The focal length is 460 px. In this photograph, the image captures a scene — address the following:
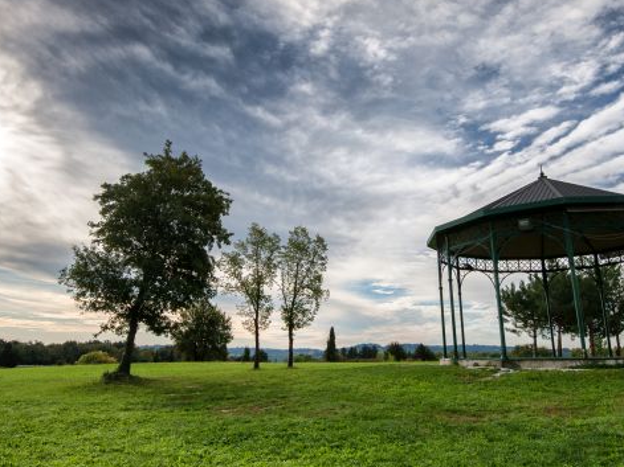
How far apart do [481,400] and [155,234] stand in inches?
731

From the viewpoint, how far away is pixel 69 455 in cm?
1032

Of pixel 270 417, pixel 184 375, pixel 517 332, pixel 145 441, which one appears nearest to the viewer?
pixel 145 441

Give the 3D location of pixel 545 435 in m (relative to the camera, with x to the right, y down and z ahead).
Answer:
(5.31, 4.59, 10.42)

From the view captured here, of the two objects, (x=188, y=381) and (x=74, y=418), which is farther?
(x=188, y=381)

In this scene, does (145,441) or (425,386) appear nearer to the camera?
(145,441)

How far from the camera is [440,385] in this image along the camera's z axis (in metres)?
18.2

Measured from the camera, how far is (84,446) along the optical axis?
1111 centimetres

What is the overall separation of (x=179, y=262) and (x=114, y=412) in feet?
39.0

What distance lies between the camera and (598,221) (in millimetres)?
21974

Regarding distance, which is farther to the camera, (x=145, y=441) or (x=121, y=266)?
(x=121, y=266)

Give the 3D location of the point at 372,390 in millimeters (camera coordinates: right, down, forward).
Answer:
(2436, 6194, 18254)

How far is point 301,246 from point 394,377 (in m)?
19.3

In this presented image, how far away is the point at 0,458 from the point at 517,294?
43879 mm

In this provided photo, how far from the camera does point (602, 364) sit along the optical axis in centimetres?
1928

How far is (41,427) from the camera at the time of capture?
13147 millimetres

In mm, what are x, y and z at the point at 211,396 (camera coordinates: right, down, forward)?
(-4094, 6662, 19300)

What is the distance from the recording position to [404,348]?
51533 millimetres

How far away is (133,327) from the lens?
25.8 m

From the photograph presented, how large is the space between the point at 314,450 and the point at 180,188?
2016 cm

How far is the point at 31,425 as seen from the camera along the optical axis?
44.3 ft

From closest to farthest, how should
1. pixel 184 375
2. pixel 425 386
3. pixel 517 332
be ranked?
pixel 425 386, pixel 184 375, pixel 517 332

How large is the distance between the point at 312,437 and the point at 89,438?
5.57 m
